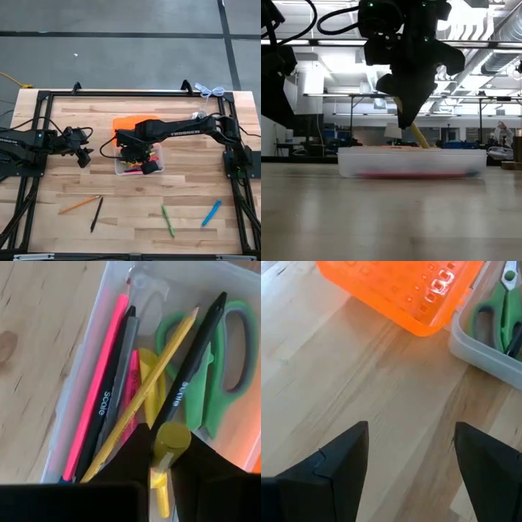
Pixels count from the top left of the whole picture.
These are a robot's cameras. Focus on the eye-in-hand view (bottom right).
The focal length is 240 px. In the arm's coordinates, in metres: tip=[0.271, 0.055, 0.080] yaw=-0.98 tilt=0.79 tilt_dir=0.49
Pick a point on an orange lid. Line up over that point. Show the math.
Orange lid: at (403, 290)
Going straight down, the gripper lands at: (397, 461)
Offset right in the picture ≈ 0.006 m
Offset up in the picture ≈ 0.165 m
Picture right, in the arm's axes = (cos(yaw), sin(yaw)) = (cos(-0.98), sin(-0.98)) = (0.557, -0.830)
Picture up, in the arm's axes = (-sin(yaw), cos(yaw)) = (0.830, 0.557)
Move = offset right * picture right + offset up * picture up = 0.006 * (0.557, -0.830) + 0.165 * (0.830, 0.557) = (0.140, 0.087) m
New position = tip + move = (0.271, 0.055) + (0.140, 0.087) = (0.411, 0.142) m
Distance to move = sqrt(0.140^2 + 0.087^2) = 0.165 m
Lined up to begin with (within 0.02 m)? 0.165 >= 0.02, so no
